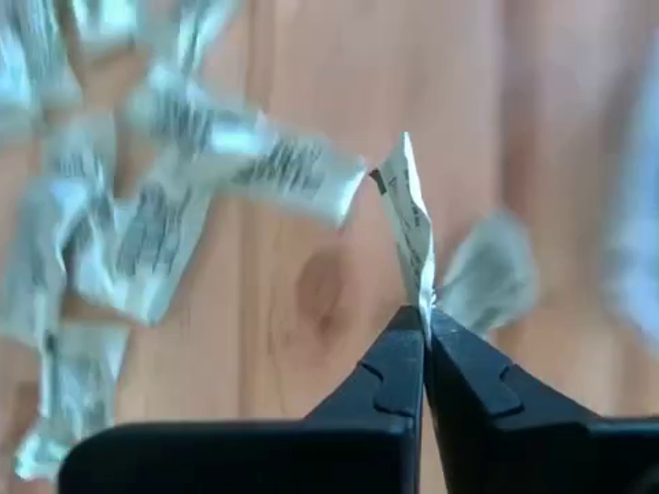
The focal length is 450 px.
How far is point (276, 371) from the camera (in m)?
0.162
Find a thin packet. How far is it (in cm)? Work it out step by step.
Position in the image: (83, 349)
Endpoints: (40, 395), (112, 411)
Size in the image = √((112 - 40)² + (411 - 395)²) = 74 px
True size ≈ 2.5 cm
Distance = focal length × true size / size in the image = 450 × 2.5 / 74 = 15.2 cm
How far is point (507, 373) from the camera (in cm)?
7.2
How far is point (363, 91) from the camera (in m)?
0.170
